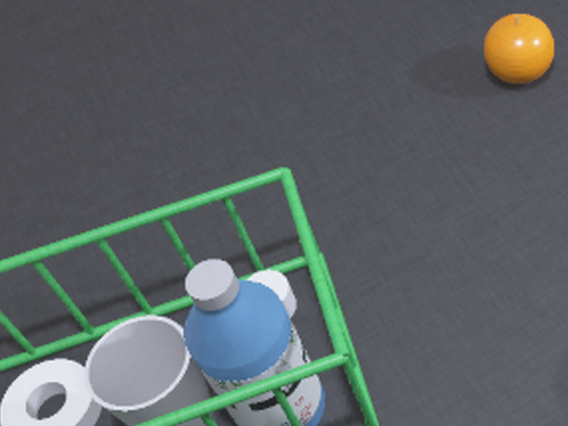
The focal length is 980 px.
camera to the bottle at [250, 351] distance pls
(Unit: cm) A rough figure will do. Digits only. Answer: 64
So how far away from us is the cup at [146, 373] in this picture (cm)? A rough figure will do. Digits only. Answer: 76
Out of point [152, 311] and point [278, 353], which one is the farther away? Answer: point [152, 311]
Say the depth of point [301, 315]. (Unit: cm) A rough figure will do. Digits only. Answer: 81
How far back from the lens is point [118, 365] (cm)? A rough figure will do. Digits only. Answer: 74
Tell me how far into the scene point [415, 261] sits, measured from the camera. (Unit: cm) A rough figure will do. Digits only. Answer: 81
